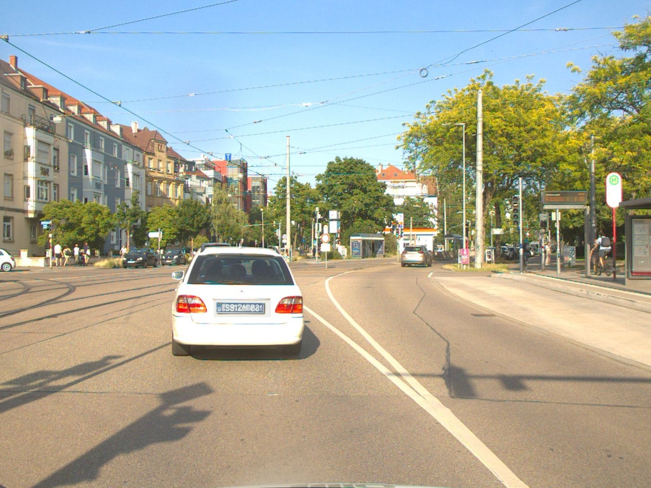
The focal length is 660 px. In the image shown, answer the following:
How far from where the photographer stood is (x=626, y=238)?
2046cm

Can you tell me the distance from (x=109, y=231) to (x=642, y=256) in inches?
2206

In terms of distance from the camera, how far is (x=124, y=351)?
9.38 metres

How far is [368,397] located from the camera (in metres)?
6.93

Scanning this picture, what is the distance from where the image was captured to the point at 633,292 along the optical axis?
17484 mm

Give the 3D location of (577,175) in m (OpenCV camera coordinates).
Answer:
(16.75, -4.35, 44.24)

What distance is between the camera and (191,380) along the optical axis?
7.50 metres

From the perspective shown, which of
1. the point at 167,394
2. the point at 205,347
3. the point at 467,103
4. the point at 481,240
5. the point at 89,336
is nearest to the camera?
the point at 167,394

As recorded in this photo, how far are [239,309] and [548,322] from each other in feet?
26.6

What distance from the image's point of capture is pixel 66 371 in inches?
312

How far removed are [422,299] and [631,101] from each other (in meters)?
15.4

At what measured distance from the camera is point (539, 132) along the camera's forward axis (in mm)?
44168

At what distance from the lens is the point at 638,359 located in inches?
358

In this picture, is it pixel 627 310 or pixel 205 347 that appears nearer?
pixel 205 347

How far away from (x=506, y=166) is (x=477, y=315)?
1427 inches

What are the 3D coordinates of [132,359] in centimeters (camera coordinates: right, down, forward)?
(-266, 151, 895)

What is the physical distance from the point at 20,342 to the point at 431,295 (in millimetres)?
13430

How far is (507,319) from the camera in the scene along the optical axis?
14.2 meters

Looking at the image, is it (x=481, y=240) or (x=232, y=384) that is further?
(x=481, y=240)

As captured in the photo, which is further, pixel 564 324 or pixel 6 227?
pixel 6 227

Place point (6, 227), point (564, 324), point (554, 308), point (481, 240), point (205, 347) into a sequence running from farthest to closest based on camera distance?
point (6, 227) > point (481, 240) > point (554, 308) > point (564, 324) > point (205, 347)

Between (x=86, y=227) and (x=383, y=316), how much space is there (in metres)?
46.7

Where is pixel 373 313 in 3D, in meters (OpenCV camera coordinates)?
(1.12, 1.54, 15.37)
